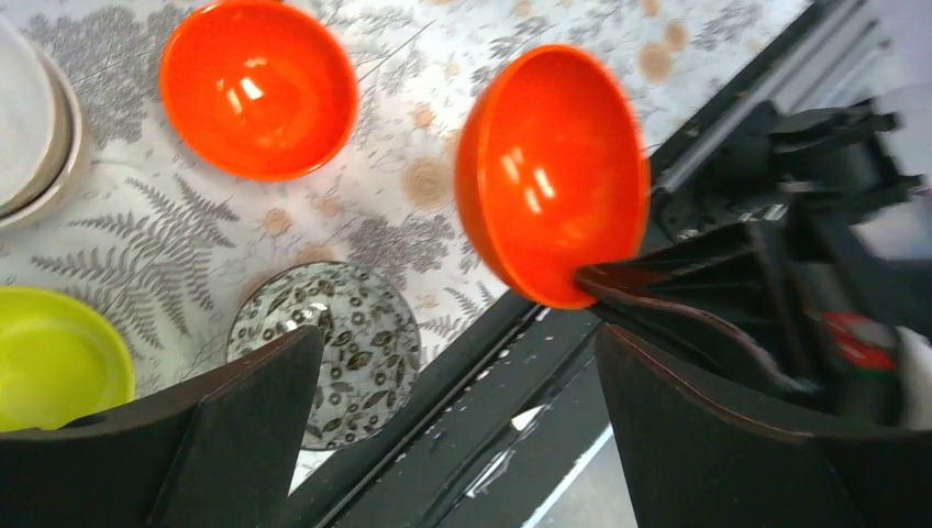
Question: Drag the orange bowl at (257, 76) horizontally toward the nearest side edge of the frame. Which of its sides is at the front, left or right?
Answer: Left

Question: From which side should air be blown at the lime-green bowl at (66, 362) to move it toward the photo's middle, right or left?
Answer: Left

